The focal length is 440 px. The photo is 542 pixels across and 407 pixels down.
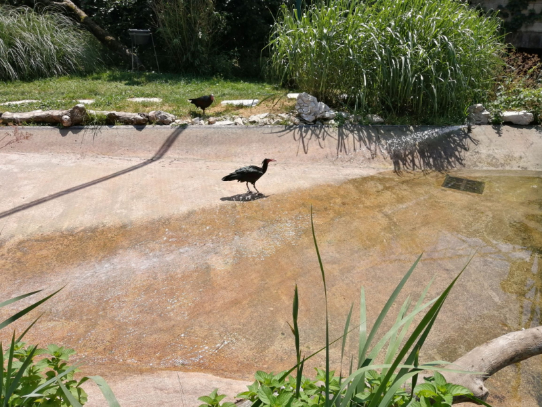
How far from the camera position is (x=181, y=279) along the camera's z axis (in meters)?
3.57

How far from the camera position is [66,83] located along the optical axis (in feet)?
28.9

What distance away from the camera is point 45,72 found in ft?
30.4

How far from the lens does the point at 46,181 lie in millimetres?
5117

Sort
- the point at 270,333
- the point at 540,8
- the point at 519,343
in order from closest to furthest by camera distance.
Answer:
the point at 519,343
the point at 270,333
the point at 540,8

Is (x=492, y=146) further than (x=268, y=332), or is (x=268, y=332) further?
(x=492, y=146)

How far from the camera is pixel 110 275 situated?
3.60m

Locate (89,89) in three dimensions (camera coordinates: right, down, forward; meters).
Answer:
(-3.39, -2.12, 8.16)

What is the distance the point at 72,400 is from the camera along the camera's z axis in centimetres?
119

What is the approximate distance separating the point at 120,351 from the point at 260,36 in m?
10.4

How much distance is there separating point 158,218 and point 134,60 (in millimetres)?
7745

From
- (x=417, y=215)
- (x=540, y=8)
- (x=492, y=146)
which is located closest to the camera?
(x=417, y=215)

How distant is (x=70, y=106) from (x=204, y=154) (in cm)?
254

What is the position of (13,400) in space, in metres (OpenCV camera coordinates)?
(-0.86, 0.66, 1.46)

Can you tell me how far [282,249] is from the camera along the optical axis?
160 inches

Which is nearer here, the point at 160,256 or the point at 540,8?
the point at 160,256

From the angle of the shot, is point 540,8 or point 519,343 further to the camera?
point 540,8

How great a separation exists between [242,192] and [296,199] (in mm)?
674

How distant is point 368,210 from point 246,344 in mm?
2488

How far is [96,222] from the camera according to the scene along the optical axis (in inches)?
172

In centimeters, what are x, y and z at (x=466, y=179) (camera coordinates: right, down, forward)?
(268, -33, 598)

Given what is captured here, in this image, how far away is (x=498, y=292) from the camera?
3564 mm

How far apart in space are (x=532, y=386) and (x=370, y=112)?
506 cm
